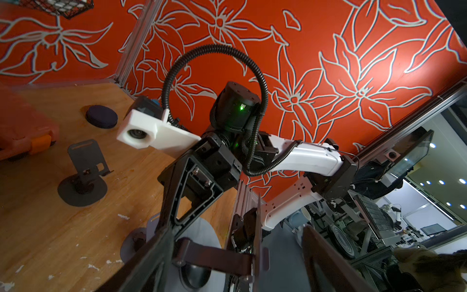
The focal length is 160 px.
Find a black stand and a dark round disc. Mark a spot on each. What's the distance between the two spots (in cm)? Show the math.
Black stand: pixel (81, 189), depth ≈ 37.7 cm
Dark round disc: pixel (101, 117), depth ≈ 51.9 cm
Difference across the image ≈ 19.0 cm
Depth difference = 51.9 − 37.7 = 14.2 cm
Straight-line distance = √(difference across the image² + depth difference²) = √(19.0² + 14.2²) = 23.7 cm
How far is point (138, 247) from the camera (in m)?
0.381
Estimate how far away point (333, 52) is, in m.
0.597
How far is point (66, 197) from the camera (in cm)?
35.7
